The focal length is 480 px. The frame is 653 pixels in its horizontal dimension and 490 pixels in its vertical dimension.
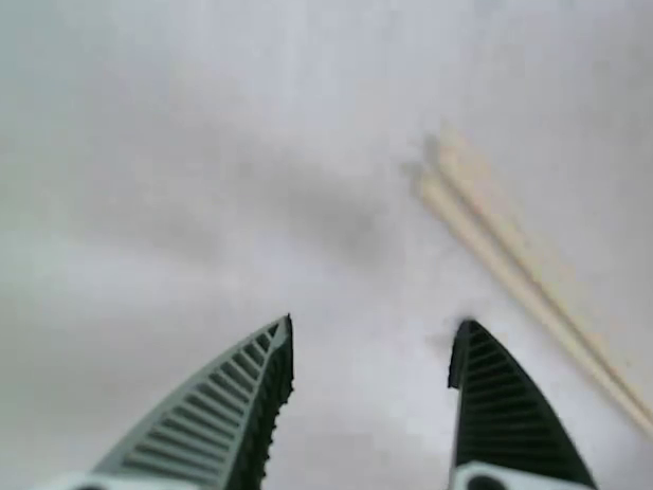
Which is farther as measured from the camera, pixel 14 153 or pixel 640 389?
pixel 640 389

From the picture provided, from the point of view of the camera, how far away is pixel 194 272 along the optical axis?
5.61 inches

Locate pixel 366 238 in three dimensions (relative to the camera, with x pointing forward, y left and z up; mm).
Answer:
(144, -12, 2)

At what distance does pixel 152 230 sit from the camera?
0.132m

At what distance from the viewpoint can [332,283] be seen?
152 millimetres

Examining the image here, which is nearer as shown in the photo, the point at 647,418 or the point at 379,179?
the point at 379,179

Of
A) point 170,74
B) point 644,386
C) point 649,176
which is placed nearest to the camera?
point 170,74

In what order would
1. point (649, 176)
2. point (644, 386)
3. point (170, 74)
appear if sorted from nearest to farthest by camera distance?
point (170, 74), point (649, 176), point (644, 386)

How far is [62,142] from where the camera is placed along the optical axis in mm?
115

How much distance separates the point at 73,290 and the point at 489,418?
0.386 feet

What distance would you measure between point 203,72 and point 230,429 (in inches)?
3.06

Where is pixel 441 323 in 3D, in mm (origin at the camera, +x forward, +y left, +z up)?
(170, -41, -28)

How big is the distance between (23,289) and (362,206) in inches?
3.95

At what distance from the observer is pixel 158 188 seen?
0.125 metres

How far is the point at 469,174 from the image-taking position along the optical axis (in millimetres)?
136

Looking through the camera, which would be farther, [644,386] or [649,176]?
[644,386]

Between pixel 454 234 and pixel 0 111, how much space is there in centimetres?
12.3

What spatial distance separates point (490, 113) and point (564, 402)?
0.148m

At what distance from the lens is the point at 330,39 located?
11.0 cm

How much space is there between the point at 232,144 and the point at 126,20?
0.114ft

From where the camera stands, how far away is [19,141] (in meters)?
0.113

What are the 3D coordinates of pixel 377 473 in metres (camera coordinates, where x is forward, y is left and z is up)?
(0.224, -0.024, -0.107)

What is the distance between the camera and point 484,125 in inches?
5.02
